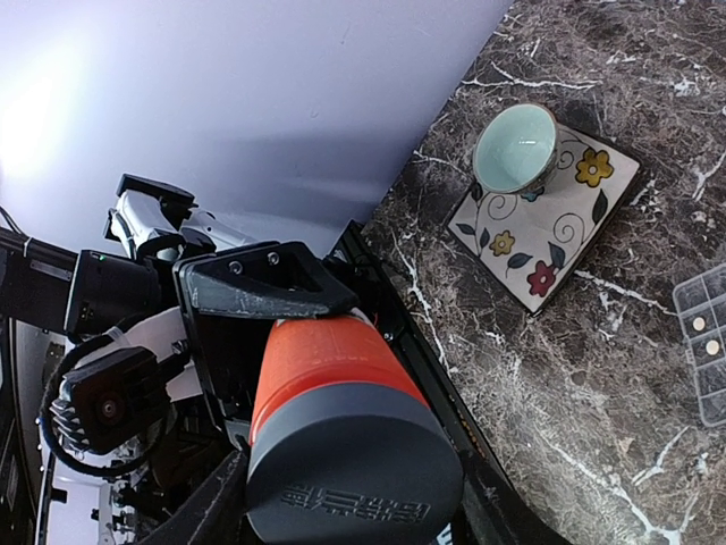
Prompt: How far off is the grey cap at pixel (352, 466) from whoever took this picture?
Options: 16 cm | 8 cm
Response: 8 cm

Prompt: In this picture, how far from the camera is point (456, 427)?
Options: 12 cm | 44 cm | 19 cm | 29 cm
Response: 44 cm

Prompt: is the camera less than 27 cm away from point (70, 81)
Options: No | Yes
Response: No

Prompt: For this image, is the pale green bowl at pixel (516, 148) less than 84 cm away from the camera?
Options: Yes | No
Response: Yes

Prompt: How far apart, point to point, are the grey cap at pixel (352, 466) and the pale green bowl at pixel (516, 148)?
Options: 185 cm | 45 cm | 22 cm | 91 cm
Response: 45 cm

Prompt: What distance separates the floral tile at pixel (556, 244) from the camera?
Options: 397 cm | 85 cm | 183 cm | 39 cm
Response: 39 cm

